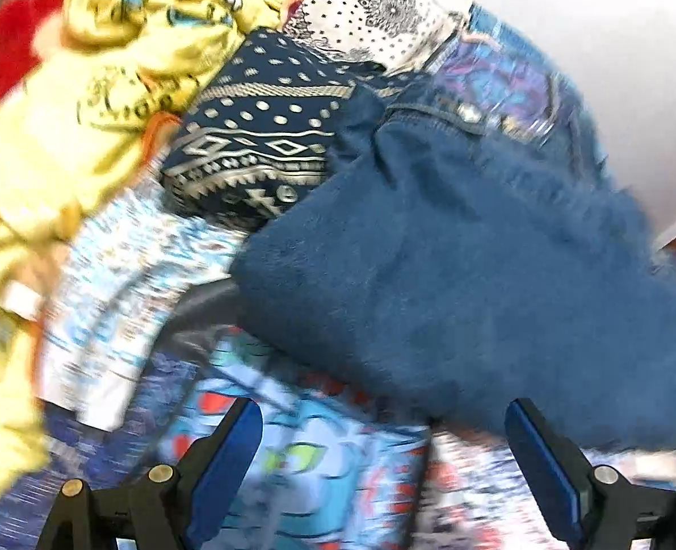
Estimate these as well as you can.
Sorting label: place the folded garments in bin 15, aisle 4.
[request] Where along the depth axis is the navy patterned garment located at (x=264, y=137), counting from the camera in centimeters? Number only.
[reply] 22.3
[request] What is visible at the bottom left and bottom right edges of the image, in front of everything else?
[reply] The gripper's two fingers
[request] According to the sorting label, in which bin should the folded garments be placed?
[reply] The folded garments should be placed in bin 15.
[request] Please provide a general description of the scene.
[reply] A pile of clothing and fabric in many colours and prints fills most of the view, including yellow, white, navy and bright blue pieces. A large plain blue item lies across the right side, and two dark gripper fingers reach in from the bottom. A pale, plain surface is visible at the upper right.
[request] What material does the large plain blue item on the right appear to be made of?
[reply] Denim fabric
